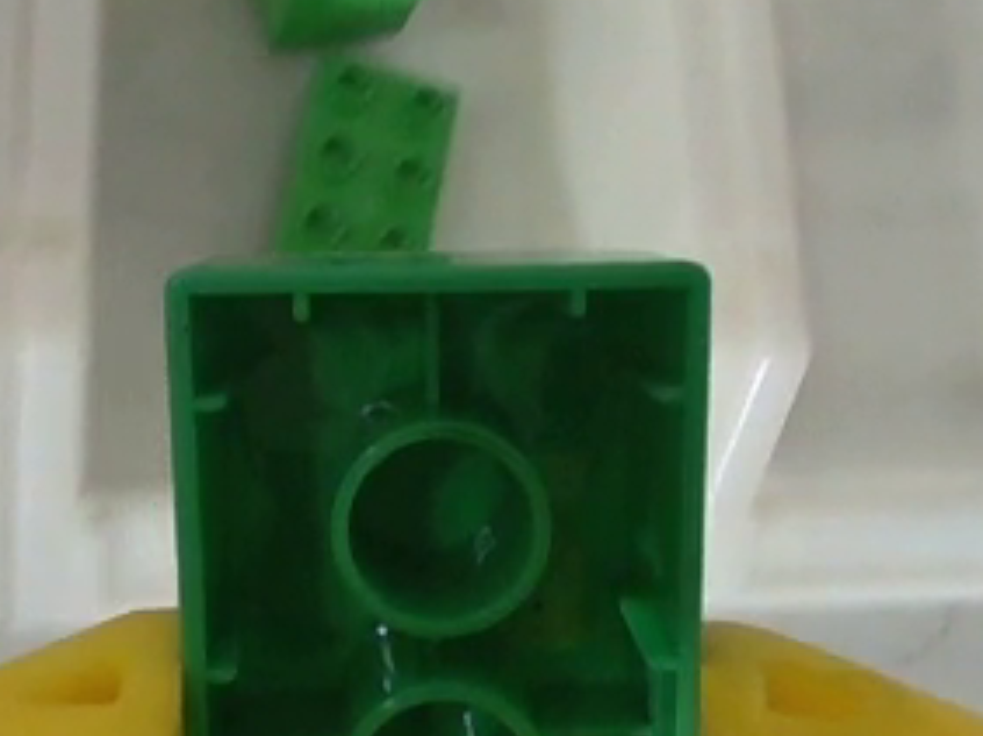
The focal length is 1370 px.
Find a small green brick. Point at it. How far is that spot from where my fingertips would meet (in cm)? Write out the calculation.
Where the fingertips would meet: pixel (444, 699), depth ~ 9.5 cm
Small green brick: pixel (378, 123), depth ~ 28.7 cm
Ahead = object depth - fingertip depth = 28.7 - 9.5 = 19.2 cm
Right of the fingertips ~ -1.2 cm
Down from the fingertips ~ -6.1 cm
Distance = sqrt(ahead**2 + right**2 + down**2) = sqrt(19.2**2 + (-1.2)**2 + (-6.1)**2) = 20.2 cm
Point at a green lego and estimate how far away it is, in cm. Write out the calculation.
Location: (440, 462)
Edge pixels: (186, 687), (695, 687)
Size in pixels = 695 - 186 = 509 px
Real size ~ 3.0 cm
Depth = focal length * real size / size in pixels = 1370 * 3.0 / 509 = 8.1 cm
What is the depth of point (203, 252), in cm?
29.1
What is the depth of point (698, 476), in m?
0.079
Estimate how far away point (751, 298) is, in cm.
23.4
